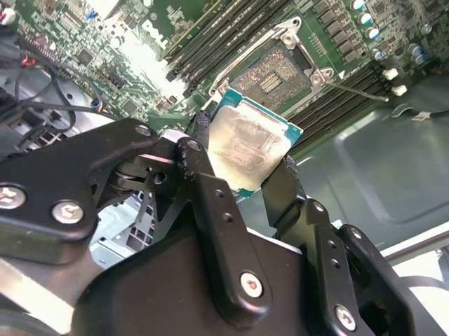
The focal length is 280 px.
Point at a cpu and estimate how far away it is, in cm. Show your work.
Pixel: (248, 143)
Edge pixels: (209, 125), (276, 166)
Apparent size = sqrt((276 - 209)^2 + (166 - 125)^2) = 79 px
Real size: about 4.2 cm
Depth = focal length * real size / apparent size = 280 * 4.2 / 79 = 14.9 cm
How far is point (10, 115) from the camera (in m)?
0.22
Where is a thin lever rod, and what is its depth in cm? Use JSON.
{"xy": [365, 93], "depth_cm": 26.5}
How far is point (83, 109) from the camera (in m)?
0.27
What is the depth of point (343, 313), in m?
0.07
